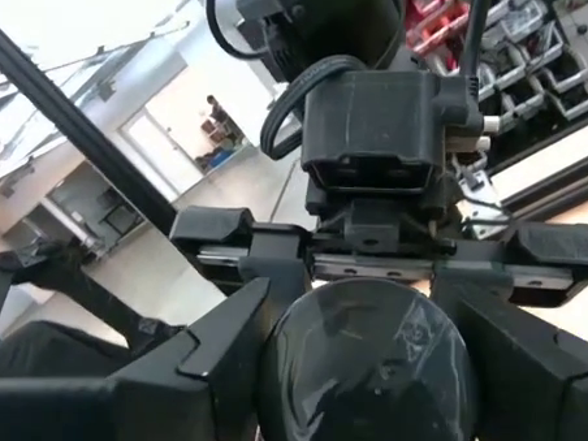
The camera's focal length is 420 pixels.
Compute the norm of the vector from the black cap seen at (364,364) to the point at (517,413). Give it in centimeters.
=> 2.8 cm.
How far back from the lens is the point at (320,122)? Give it in centimeters.
=> 14.0 cm.
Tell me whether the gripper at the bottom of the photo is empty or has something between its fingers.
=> It has something between its fingers.
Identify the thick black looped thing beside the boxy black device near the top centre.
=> It is a cable.
Which is nearer to us in this shot, the point at (246,271) or the black cap seen at (364,364)?
=> The black cap seen at (364,364).
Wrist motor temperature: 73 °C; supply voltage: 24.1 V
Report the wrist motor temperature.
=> 73 °C
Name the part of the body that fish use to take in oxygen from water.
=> Their gills
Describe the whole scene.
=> The tilted view shows black robotic hardware in the foreground, with a dark, shiny, rounded object at the bottom centre. Behind it is a bright indoor space with pale floors and white walls, and there are red and grey bins of small items at the upper right.
